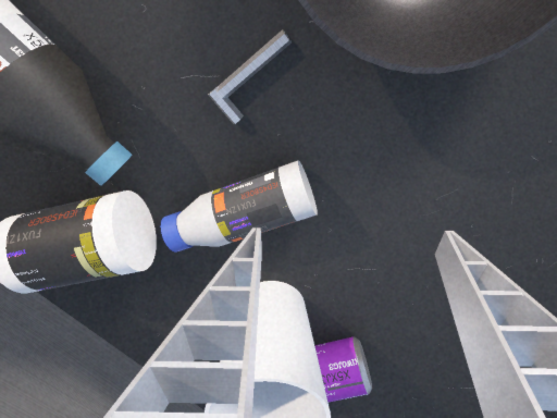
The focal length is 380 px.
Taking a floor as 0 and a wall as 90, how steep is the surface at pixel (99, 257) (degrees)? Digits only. 2
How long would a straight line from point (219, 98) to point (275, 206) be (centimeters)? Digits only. 8
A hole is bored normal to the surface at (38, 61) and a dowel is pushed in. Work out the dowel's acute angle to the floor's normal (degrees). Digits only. 65
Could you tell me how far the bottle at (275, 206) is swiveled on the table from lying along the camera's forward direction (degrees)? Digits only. 67
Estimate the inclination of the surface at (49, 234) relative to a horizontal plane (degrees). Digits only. 46
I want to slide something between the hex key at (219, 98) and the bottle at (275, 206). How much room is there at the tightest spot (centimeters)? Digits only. 4
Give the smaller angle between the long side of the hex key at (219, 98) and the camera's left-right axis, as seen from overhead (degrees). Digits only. 39
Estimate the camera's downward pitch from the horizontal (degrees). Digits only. 60
